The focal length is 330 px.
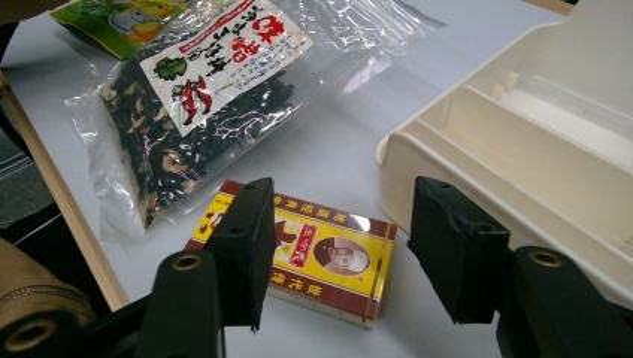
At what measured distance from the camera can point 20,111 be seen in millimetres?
331

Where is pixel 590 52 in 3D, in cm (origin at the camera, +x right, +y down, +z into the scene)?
(22.5, -10.4, 26.4)

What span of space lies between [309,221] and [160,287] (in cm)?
14.6

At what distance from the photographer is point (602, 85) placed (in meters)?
0.269

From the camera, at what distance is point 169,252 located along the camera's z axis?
8.74 inches

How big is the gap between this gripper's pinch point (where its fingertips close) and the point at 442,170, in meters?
0.057

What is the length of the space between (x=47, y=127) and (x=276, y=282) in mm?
278

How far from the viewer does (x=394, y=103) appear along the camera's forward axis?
29.7 cm

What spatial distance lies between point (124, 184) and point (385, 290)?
21.4 centimetres

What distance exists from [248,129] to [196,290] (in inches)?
7.76

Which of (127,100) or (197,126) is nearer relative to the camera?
(197,126)

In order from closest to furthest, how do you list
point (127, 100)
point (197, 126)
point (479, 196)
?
point (479, 196)
point (197, 126)
point (127, 100)

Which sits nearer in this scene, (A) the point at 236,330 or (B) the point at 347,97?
(A) the point at 236,330

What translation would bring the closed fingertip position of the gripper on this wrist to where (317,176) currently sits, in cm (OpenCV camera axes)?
(-0.8, -0.8, 14.1)

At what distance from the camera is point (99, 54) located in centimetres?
36.2

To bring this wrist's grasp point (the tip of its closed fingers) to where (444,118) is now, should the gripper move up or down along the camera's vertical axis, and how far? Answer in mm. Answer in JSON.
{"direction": "up", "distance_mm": 51}

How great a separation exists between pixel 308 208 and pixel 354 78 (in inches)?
6.55

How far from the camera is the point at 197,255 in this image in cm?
6.9

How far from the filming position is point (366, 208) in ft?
0.773

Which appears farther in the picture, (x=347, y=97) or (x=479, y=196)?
(x=347, y=97)

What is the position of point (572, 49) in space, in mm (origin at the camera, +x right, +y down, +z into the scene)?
(216, -109, 271)

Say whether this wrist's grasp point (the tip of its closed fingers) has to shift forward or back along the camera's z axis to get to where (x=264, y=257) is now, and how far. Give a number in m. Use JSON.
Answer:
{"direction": "back", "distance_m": 0.027}

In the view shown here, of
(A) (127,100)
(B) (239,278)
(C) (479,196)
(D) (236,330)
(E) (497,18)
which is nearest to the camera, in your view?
(B) (239,278)

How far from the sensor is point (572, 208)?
20.1cm

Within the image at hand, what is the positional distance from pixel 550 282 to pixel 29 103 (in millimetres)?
429

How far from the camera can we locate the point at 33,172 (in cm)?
112.0

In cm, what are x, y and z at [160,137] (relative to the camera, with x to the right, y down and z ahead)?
(-12.0, -3.2, 25.0)
